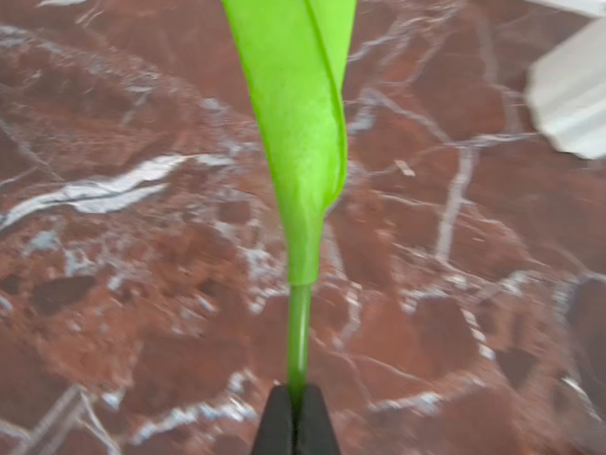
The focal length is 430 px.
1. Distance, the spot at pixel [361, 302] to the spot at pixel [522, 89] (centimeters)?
Somewhere around 20.7cm.
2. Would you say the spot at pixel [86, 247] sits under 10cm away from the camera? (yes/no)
No
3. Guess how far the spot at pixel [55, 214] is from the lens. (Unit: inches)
The camera is 8.4in from the spot at pixel [55, 214].
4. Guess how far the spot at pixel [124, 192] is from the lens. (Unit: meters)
0.225m.
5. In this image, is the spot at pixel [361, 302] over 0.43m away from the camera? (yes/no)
No
